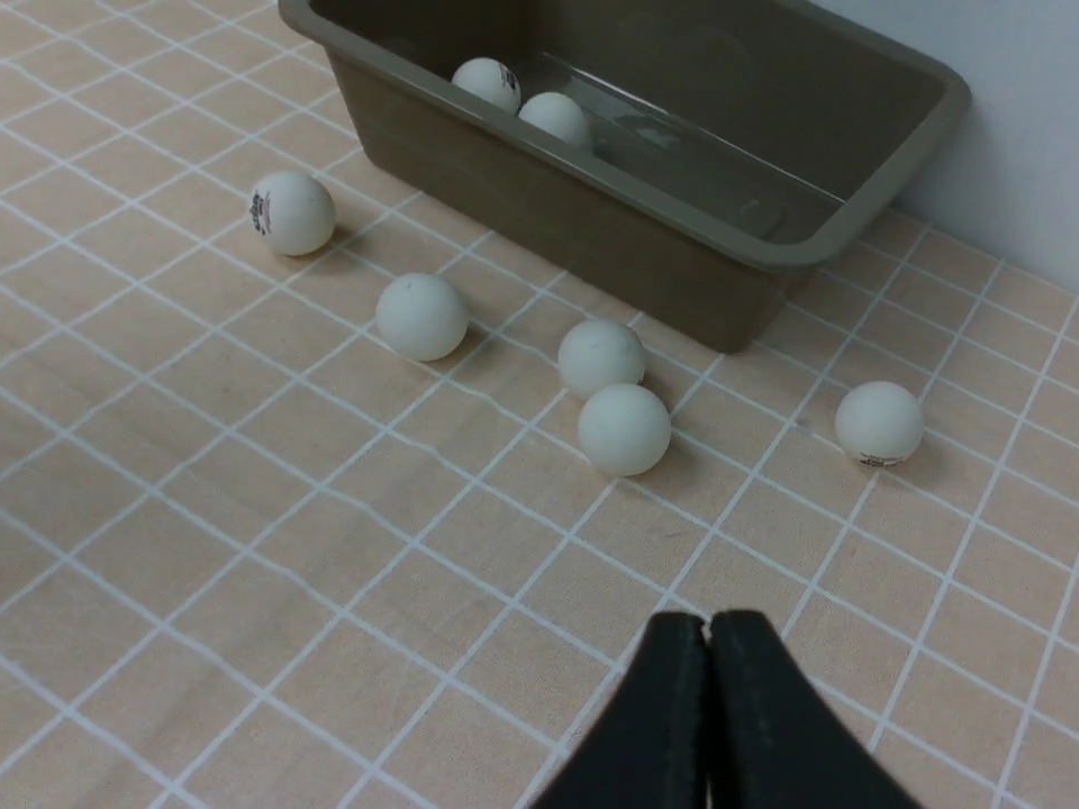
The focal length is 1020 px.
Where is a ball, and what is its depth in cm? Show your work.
Location: (625, 425)
Endpoints: (578, 429), (670, 429)
Size in the image = 670 - 578 = 92 px
Real size ≈ 3.9 cm
Depth = focal length * real size / size in the image = 1020 * 3.9 / 92 = 43.2 cm
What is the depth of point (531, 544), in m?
0.415
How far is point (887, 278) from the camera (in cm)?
57.6
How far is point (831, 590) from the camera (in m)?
0.426
